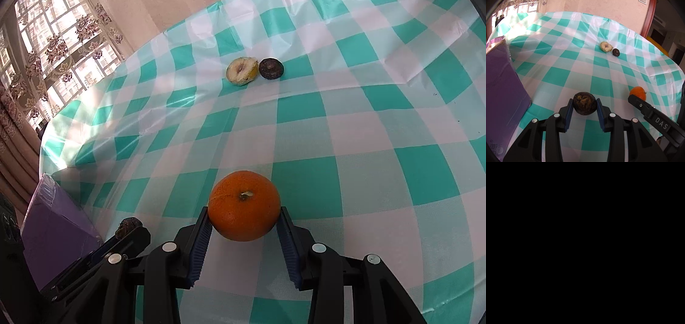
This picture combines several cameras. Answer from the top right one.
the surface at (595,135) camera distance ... 10.4 cm
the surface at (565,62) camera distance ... 21.9 cm
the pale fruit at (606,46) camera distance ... 32.5 cm
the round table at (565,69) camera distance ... 19.9 cm
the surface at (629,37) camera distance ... 33.0 cm
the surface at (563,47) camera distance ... 28.0 cm
